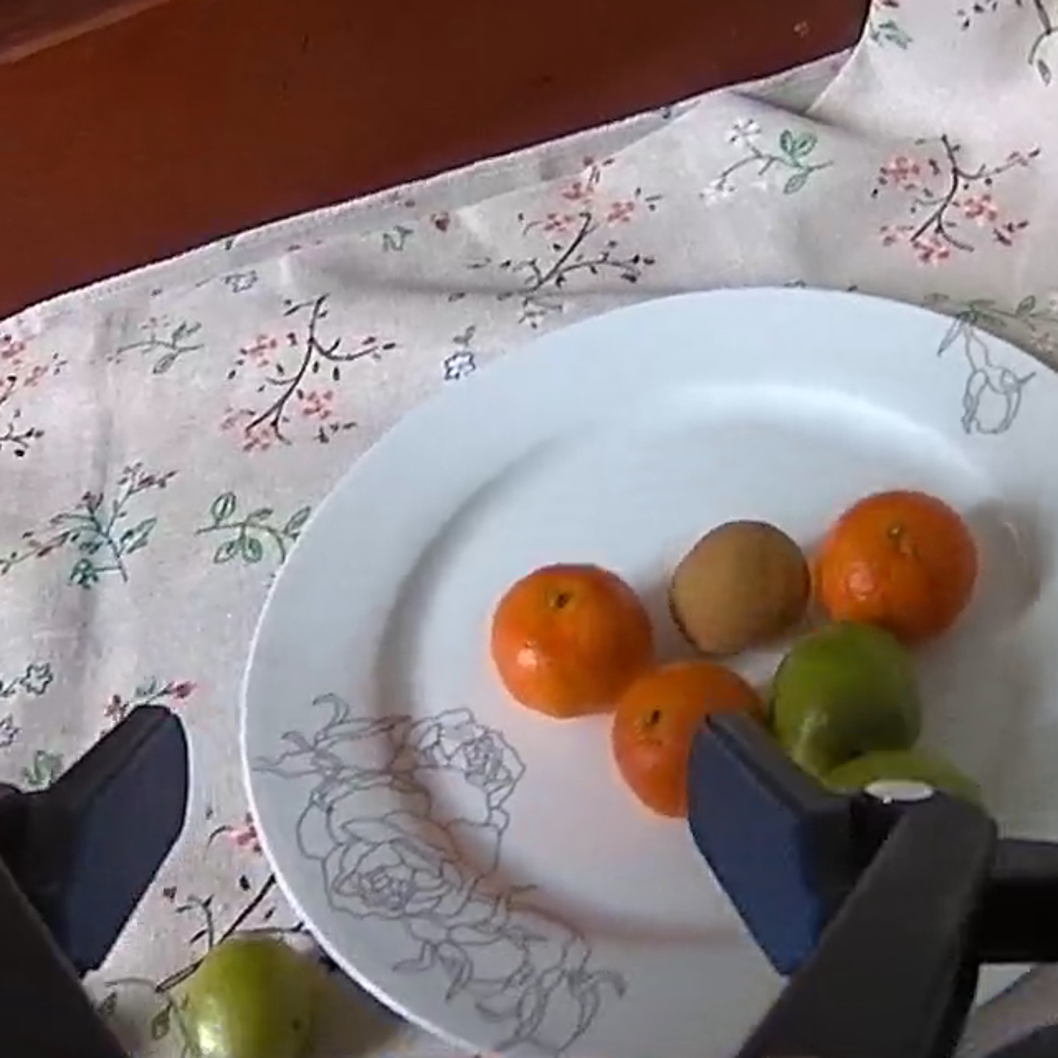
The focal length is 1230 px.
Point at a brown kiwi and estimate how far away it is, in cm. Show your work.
Pixel: (738, 587)
Opposite edges: (680, 628), (800, 548)
Size in the image = √((800 - 680)² + (628 - 548)²) = 144 px
Real size ≈ 3.0 cm
Distance from the camera = focal length · real size / size in the image = 1230 · 3.0 / 144 = 25.6 cm
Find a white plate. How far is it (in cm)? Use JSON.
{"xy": [835, 394], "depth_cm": 29.5}
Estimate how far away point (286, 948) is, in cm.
22.7
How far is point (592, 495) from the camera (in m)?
0.301
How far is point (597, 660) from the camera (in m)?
0.243
